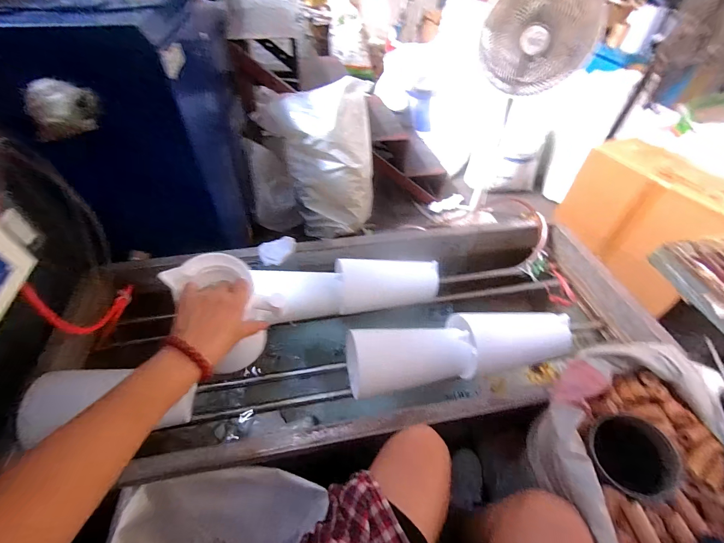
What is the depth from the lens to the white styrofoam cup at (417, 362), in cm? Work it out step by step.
Edges: (346, 363), (474, 361)
Physical size across the view ≈ 27.1 cm
Apparent size = sqrt((474 - 346)^2 + (363 - 361)^2) = 128 px
Focal length ≈ 320 px
Depth = focal length * physical size / apparent size = 320 * 27.1 / 128 = 67.8 cm
